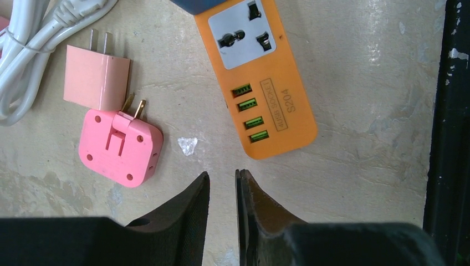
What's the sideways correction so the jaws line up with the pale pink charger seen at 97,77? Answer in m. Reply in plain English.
To be in line with the pale pink charger seen at 97,77, the fingertips should slide 0.096 m left.
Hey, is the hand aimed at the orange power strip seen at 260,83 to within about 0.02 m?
no
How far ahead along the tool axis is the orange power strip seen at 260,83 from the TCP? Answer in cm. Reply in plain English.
Moving straight along its axis, the tool tip reaches the level of the orange power strip seen at 260,83 after 4.1 cm.
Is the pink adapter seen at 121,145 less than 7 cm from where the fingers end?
no
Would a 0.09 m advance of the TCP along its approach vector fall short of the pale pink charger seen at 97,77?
no
